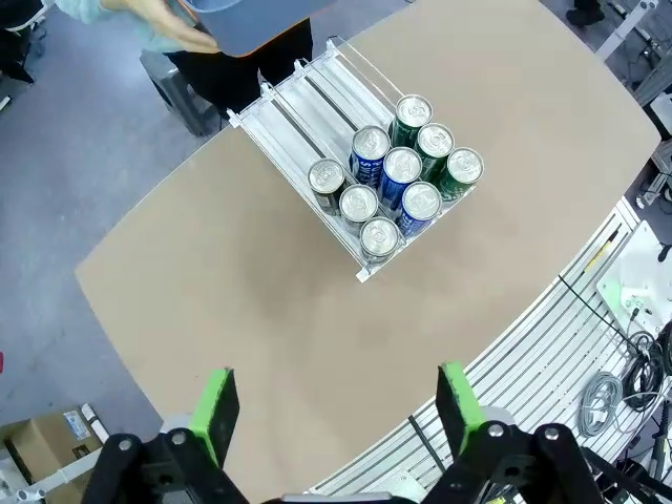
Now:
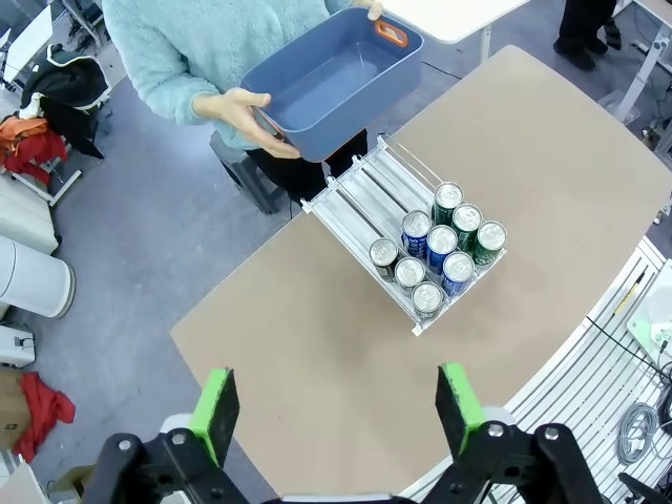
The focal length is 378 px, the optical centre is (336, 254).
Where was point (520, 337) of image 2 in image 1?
[485, 291]
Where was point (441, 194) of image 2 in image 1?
[404, 109]
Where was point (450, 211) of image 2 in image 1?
[414, 131]
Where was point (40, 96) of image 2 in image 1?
out of view
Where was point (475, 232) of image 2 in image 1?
[443, 159]
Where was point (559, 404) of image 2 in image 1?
[519, 367]
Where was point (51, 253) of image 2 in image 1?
out of view
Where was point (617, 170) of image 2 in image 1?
[603, 116]
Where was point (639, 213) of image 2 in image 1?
[624, 166]
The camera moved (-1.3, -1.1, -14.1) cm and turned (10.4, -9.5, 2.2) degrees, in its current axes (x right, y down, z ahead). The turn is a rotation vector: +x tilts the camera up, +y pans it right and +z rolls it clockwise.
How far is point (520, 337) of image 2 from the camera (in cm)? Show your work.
Same point in image 1: (485, 291)
Lens distortion: too large to triangulate
Depth ≈ 67.0 cm
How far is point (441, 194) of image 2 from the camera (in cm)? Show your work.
Same point in image 1: (404, 109)
Lens distortion: too large to triangulate
Depth ≈ 64.3 cm
